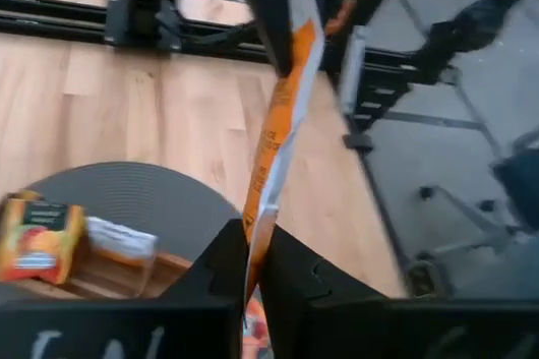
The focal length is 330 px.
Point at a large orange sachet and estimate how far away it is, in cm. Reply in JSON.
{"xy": [43, 225], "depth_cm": 31.9}
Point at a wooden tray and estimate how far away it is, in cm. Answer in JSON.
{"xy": [104, 279], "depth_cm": 36.0}
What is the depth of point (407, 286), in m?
0.452
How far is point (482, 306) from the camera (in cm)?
3.4
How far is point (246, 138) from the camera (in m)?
0.524
